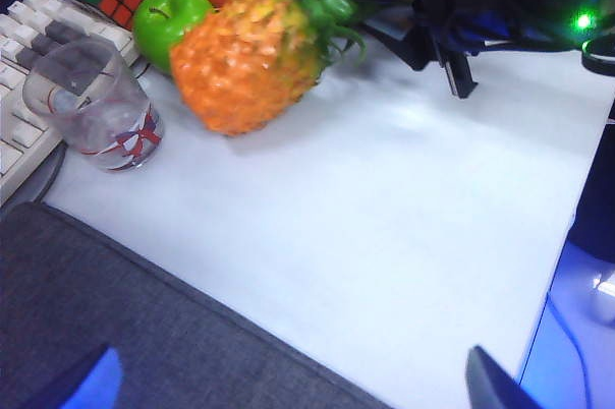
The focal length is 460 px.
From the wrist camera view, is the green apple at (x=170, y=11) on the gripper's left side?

yes

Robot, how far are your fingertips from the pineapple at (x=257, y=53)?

~28.2 cm

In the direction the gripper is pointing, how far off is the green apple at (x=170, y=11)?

~36.8 cm

